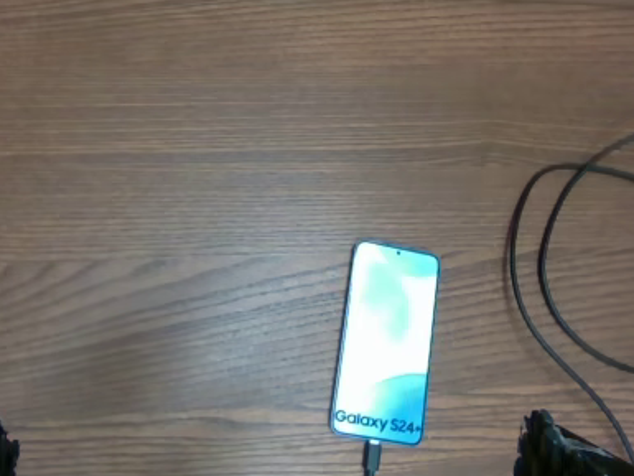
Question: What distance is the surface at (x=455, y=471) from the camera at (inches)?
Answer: ~17.1 in

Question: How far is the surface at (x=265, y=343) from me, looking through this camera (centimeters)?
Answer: ~42.4 cm

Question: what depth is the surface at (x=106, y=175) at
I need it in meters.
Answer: ~0.428 m

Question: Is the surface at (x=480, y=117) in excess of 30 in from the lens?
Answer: nope

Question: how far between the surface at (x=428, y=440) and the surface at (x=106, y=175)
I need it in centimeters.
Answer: ~34.0 cm

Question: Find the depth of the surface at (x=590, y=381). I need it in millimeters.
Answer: ~480 mm

